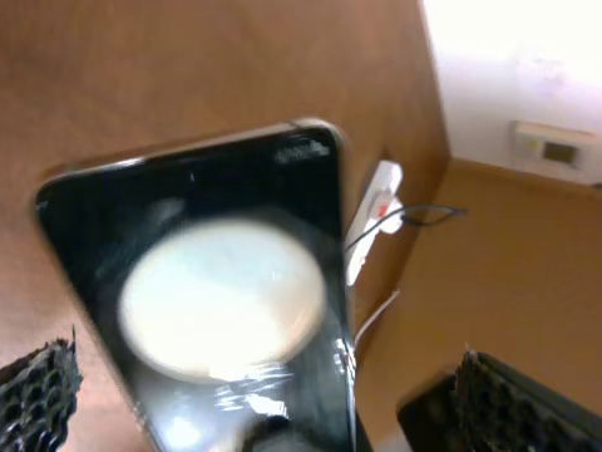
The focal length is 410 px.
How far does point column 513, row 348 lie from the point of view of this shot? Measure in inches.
34.8 inches
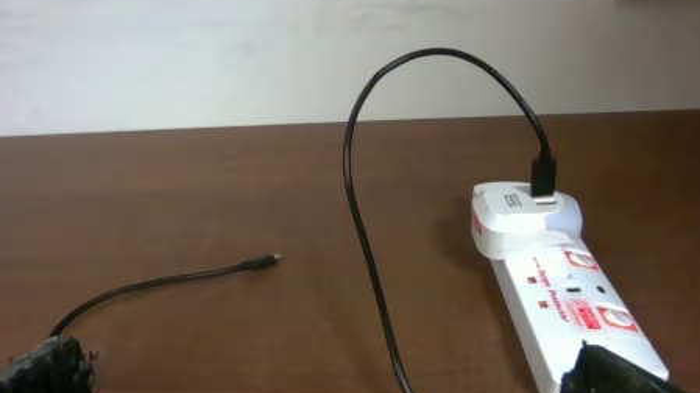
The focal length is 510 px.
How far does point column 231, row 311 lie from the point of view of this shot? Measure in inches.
14.0 inches
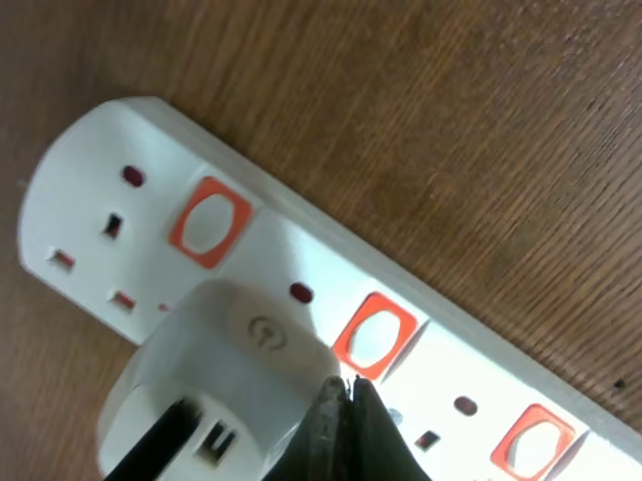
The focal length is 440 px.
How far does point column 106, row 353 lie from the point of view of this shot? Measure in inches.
7.7 inches
